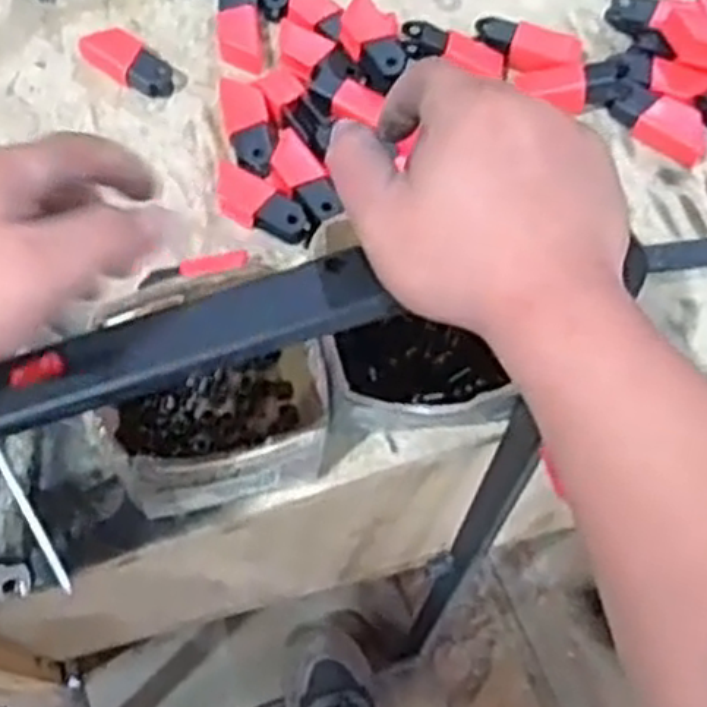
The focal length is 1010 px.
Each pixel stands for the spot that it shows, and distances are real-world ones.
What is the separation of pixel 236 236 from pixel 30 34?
28.1 cm

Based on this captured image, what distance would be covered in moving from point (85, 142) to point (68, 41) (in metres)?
0.512

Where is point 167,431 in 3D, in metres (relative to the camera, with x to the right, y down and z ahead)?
(-0.136, 0.056, 0.731)

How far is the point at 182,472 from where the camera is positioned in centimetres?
65.5

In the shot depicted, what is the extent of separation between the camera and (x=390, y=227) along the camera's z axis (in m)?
0.410

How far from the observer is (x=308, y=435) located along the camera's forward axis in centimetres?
67.1

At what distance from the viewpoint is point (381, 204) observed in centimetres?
41.0

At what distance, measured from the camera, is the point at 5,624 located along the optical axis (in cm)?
132.1

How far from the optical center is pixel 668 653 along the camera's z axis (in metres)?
0.343

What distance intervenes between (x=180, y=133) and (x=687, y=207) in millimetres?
418

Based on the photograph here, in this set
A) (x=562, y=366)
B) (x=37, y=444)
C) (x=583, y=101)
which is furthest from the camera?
(x=583, y=101)

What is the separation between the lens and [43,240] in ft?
1.120

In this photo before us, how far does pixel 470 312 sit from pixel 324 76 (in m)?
0.494

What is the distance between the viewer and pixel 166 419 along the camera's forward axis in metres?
0.732

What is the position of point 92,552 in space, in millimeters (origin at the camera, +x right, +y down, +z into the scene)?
(-186, 141, 713)

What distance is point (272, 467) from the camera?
0.676m

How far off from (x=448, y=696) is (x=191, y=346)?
3.821 feet

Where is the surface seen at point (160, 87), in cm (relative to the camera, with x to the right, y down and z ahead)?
(-16.5, -22.8, 84.0)

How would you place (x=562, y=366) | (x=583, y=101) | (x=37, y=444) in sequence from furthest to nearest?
1. (x=583, y=101)
2. (x=37, y=444)
3. (x=562, y=366)

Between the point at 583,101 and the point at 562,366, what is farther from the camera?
the point at 583,101

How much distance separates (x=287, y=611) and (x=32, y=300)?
1170mm
